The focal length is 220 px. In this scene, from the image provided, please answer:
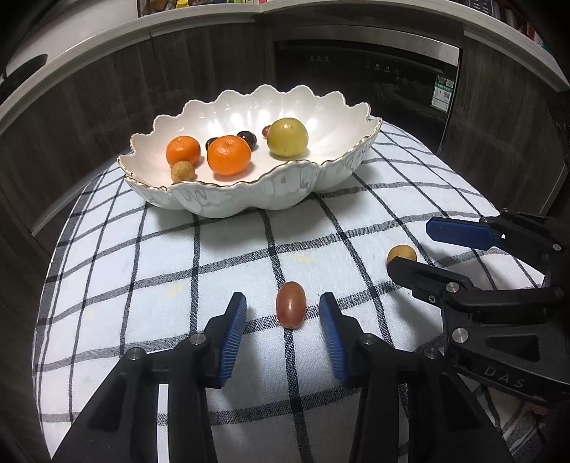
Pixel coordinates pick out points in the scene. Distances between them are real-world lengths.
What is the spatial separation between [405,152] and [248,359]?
1.038 ft

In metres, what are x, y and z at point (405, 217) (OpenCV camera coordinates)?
(0.117, -0.024, 0.183)

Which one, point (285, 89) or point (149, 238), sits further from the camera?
point (285, 89)

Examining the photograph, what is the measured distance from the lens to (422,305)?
0.418 ft

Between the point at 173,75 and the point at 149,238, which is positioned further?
the point at 173,75

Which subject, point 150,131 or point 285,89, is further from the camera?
point 285,89

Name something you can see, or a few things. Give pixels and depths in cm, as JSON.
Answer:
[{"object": "red fruit", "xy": [291, 309], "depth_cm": 12.2}, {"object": "checked cloth", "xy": [171, 271], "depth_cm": 15.8}, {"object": "bowl", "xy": [249, 199], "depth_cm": 14.3}]

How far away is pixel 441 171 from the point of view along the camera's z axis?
0.753 feet

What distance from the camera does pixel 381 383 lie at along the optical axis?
0.052m

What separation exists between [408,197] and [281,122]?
0.527ft

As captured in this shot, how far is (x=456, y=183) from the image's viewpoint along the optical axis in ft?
0.695

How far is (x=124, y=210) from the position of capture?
212 mm

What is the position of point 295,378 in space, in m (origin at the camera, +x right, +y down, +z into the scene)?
(0.007, 0.077, 0.107)

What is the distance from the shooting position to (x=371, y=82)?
428 millimetres

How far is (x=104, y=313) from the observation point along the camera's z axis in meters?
0.130

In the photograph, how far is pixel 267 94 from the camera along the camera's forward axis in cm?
29.4

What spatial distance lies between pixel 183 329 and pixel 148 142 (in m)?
0.230

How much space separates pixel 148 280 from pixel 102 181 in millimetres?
264
